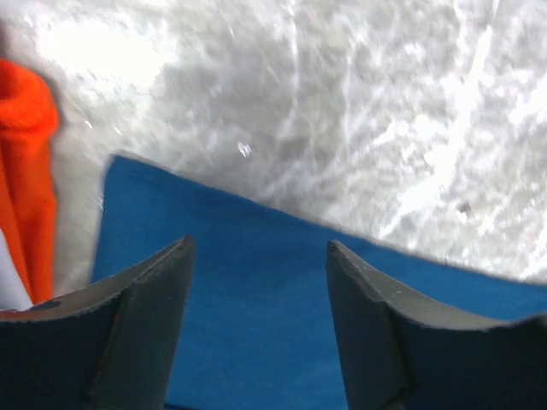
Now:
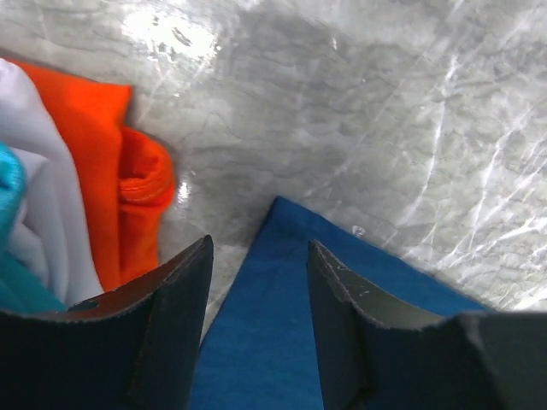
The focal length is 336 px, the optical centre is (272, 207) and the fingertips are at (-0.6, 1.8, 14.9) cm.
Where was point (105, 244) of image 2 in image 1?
out of view
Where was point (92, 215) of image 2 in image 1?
out of view
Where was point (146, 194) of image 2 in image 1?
[24, 117]
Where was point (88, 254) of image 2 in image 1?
out of view
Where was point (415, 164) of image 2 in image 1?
[281, 78]
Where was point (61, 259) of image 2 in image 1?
out of view
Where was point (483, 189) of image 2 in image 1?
[345, 98]
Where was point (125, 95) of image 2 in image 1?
out of view
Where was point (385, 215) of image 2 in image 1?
[265, 130]
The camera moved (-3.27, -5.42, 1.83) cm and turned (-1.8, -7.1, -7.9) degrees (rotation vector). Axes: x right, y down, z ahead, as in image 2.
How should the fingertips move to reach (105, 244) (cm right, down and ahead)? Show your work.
Same point in image 1: out of view, so can't triangulate
Depth by eye ≈ 14.3 cm
Right of the camera = (x − centre x) × depth ÷ focal length = (105 − 272) × 14.3 ÷ 336 = -7.1 cm
Down from the camera = (y − centre y) × depth ÷ focal length = (244 − 207) × 14.3 ÷ 336 = 1.6 cm
Offset = (right, down, depth) − fingertips = (-7.1, 1.6, 14.3) − (-0.6, 1.8, 14.9) = (-6.5, -0.2, -0.6) cm
If I closed now, would that point be between the fingertips? no
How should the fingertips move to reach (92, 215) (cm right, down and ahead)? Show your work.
Same point in image 1: out of view, so can't triangulate
Depth by eye ≈ 13.4 cm
Right of the camera = (x − centre x) × depth ÷ focal length = (92 − 272) × 13.4 ÷ 336 = -7.2 cm
Down from the camera = (y − centre y) × depth ÷ focal length = (215 − 207) × 13.4 ÷ 336 = 0.3 cm
Offset = (right, down, depth) − fingertips = (-7.2, 0.3, 13.4) − (-0.6, 1.8, 14.9) = (-6.6, -1.5, -1.5) cm
If I closed now, would that point be between the fingertips? no
